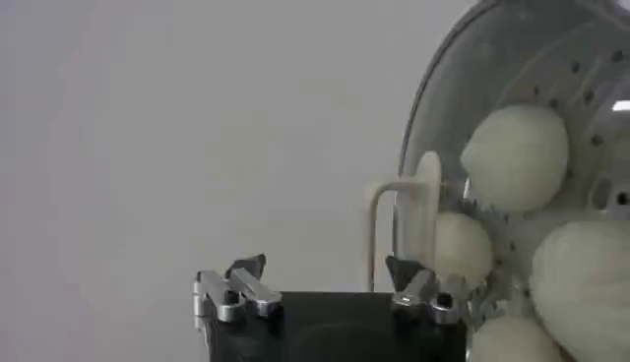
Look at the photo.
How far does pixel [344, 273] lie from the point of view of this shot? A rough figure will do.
0.56 m
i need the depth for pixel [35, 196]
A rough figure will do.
0.54 m
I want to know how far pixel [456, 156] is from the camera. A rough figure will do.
0.31 m
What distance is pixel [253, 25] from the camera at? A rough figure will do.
0.52 m
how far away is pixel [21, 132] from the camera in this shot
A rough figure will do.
0.53 m
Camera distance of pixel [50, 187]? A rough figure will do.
0.54 m
